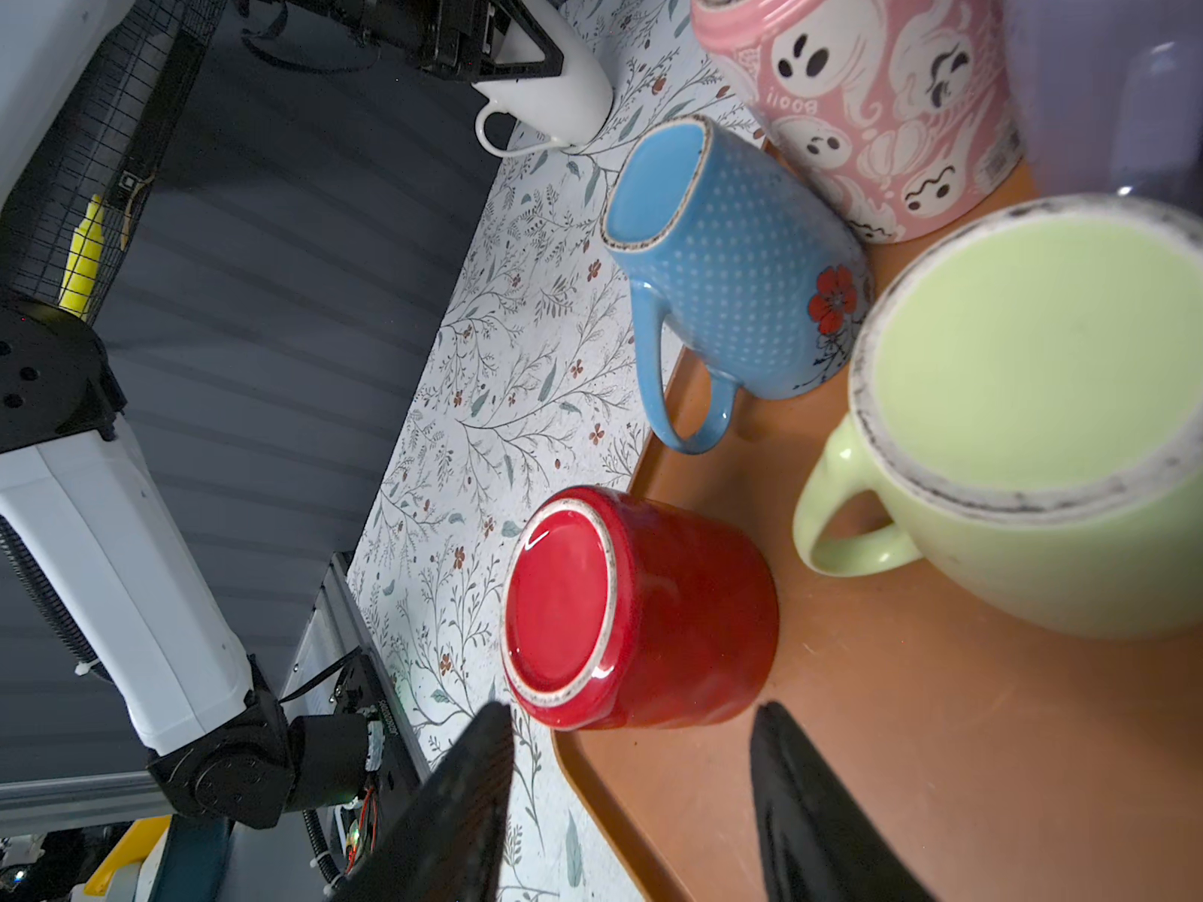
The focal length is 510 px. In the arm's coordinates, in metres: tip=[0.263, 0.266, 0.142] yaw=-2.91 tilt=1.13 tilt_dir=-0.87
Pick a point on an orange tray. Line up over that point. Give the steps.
Orange tray: at (1052, 765)
Where the gripper would land: (879, 718)
Error right in the image ≈ 0.047 m
Error up in the image ≈ -0.011 m
Image right, in the arm's axes = (cos(yaw), sin(yaw)) = (cos(-2.91), sin(-2.91)) = (-0.973, -0.230)
Image up, in the arm's axes = (-sin(yaw), cos(yaw)) = (0.230, -0.973)
Move = error right × image right + error up × image up = 0.047 × (-0.973, -0.230) + (-0.011) × (0.230, -0.973) = (-0.048, 0.000) m
New position = tip + move = (0.263, 0.266) + (-0.048, 0.000) = (0.215, 0.266) m
Distance to move = √((-0.048)² + 0.000²) = 0.048 m
Lined up before moving (within 0.02 m)? 0.048 ≥ 0.02, so no
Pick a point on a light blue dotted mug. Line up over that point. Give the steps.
Light blue dotted mug: at (741, 261)
Where the gripper would land: (879, 718)
Error right in the image ≈ 0.013 m, after correcting for the viewing angle (in raw pixels, the point is left of the landing spot)
Error up in the image ≈ 0.137 m
Image right, in the arm's axes = (cos(yaw), sin(yaw)) = (cos(-2.91), sin(-2.91)) = (-0.973, -0.230)
Image up, in the arm's axes = (-sin(yaw), cos(yaw)) = (0.230, -0.973)
Move = error right × image right + error up × image up = 0.013 × (-0.973, -0.230) + 0.137 × (0.230, -0.973) = (0.019, -0.136) m
New position = tip + move = (0.263, 0.266) + (0.019, -0.136) = (0.282, 0.130) m
Distance to move = √(0.019² + (-0.136)²) = 0.137 m
Lined up before moving (within 0.02 m)? 0.137 ≥ 0.02, so no
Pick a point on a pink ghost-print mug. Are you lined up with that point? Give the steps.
Pink ghost-print mug: at (871, 86)
Where the gripper would land: (879, 718)
Error right in the image ≈ 0.066 m
Error up in the image ≈ 0.167 m
Image right, in the arm's axes = (cos(yaw), sin(yaw)) = (cos(-2.91), sin(-2.91)) = (-0.973, -0.230)
Image up, in the arm's axes = (-sin(yaw), cos(yaw)) = (0.230, -0.973)
Move = error right × image right + error up × image up = 0.066 × (-0.973, -0.230) + 0.167 × (0.230, -0.973) = (-0.026, -0.178) m
New position = tip + move = (0.263, 0.266) + (-0.026, -0.178) = (0.237, 0.088) m
Distance to move = √((-0.026)² + (-0.178)²) = 0.180 m
Lined up (within 0.02 m)? 0.180 ≥ 0.02, so no
